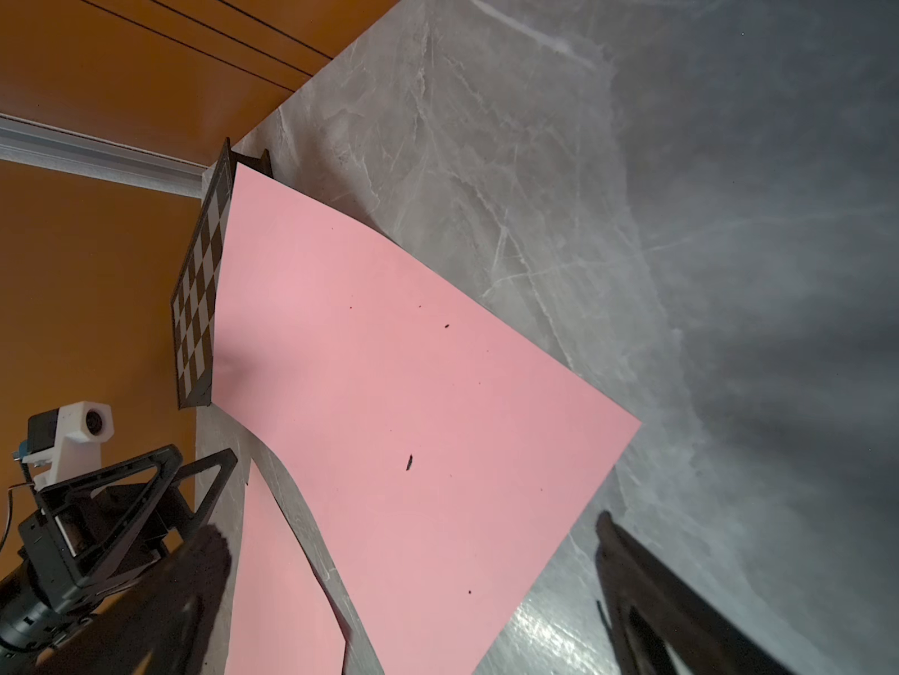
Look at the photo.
To line up with the pink sheet at pixel [370, 371], the gripper must shift left.
From the hand's current position, the checkered board at pixel [194, 291] is to the left.
Along the camera's viewing axis, the pink sheet at pixel [370, 371] is 24.2 centimetres out.
The along-axis distance from the fingertips to the checkered board at pixel [194, 291] works out to 35.5 centimetres.
